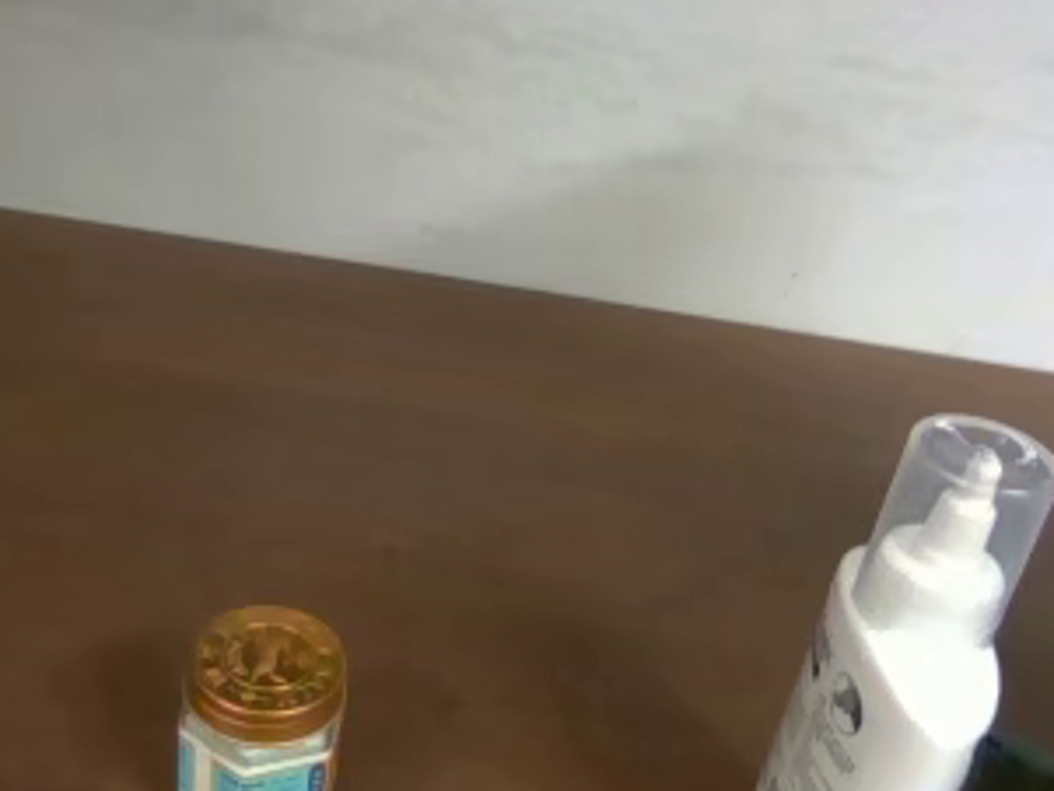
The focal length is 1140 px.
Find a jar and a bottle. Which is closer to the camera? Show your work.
Jar: pixel (260, 715), depth ≈ 26.8 cm
Bottle: pixel (891, 708), depth ≈ 23.1 cm
Comparison: 23.1 < 26.8
Closer: bottle
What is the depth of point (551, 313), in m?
0.613
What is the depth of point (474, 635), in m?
0.377
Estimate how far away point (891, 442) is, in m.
0.528
